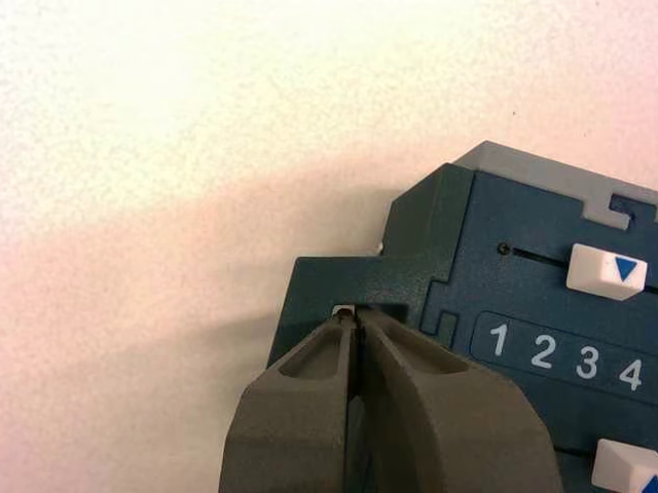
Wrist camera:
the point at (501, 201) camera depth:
14 cm
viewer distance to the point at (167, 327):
21 cm
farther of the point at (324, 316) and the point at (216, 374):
the point at (216, 374)
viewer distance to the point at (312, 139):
23 cm
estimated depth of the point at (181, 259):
22 cm
